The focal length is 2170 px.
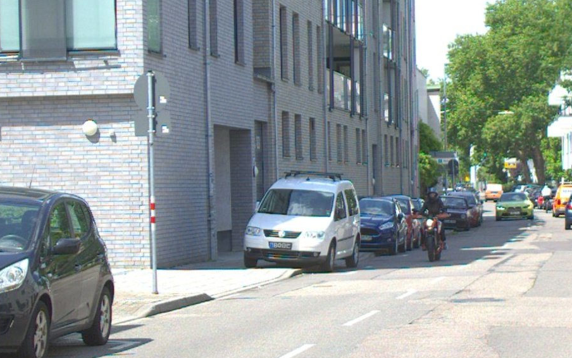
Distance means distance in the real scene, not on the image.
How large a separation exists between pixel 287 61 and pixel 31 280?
1476 inches

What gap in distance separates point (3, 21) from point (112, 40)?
6.97 feet

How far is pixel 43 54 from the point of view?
40796 mm

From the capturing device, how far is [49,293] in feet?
64.6

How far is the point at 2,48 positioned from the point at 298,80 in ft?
61.3

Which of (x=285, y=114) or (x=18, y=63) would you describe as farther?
(x=285, y=114)

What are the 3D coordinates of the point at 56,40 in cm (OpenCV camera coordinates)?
(-432, -260, 4080)

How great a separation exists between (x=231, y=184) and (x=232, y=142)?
3.30 feet

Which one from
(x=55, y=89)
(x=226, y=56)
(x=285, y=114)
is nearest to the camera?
(x=55, y=89)

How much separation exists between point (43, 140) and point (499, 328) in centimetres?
1944

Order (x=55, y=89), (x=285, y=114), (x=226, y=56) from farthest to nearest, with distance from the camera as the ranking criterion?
(x=285, y=114) > (x=226, y=56) > (x=55, y=89)

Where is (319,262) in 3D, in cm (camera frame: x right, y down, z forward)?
(64, 162, 4233)

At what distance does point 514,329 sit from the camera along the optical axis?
23.1 metres

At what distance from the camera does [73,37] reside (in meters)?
40.8

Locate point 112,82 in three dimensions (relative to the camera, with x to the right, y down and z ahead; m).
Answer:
(-3.25, -1.79, 40.66)

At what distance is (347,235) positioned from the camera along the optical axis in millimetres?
42451

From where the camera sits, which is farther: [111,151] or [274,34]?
[274,34]

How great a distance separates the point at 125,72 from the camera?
133 feet

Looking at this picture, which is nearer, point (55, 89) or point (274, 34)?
point (55, 89)

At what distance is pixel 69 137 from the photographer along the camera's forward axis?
41.0m

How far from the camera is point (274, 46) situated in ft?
187

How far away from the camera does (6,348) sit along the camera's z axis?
704 inches

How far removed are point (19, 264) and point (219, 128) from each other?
2680 cm
